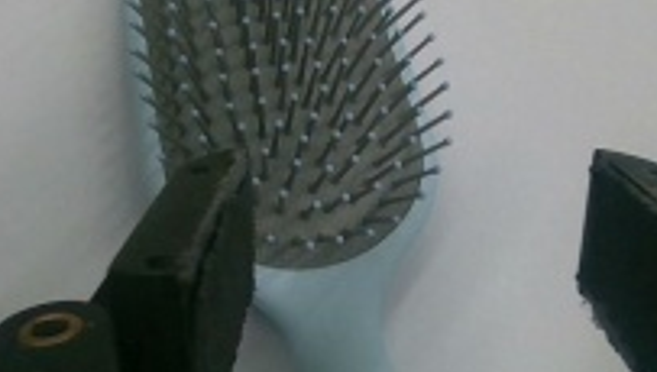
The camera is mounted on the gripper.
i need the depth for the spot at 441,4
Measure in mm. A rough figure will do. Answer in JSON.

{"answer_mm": 215}

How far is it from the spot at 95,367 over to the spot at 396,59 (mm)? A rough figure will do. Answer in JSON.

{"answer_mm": 134}

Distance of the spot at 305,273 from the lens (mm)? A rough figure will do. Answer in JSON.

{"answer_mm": 168}

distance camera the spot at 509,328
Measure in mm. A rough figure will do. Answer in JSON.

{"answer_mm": 180}

